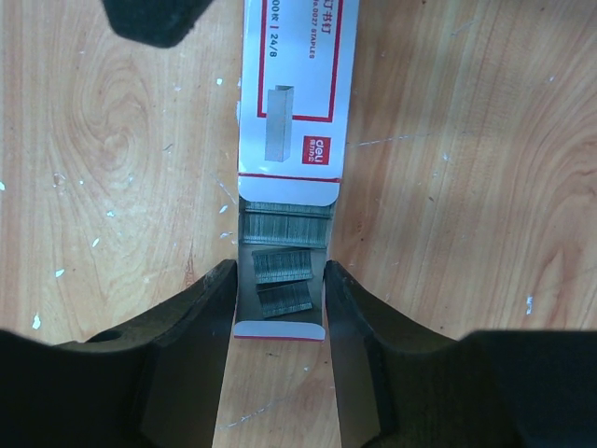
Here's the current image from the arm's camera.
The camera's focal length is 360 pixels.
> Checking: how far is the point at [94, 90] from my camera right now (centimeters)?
13.4cm.
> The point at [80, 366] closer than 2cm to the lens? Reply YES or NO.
NO.
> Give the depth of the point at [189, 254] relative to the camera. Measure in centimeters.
15.1cm.
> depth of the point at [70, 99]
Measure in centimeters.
13.5cm.
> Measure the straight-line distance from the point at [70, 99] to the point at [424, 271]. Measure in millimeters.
157mm.
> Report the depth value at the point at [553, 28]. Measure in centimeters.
13.5cm.
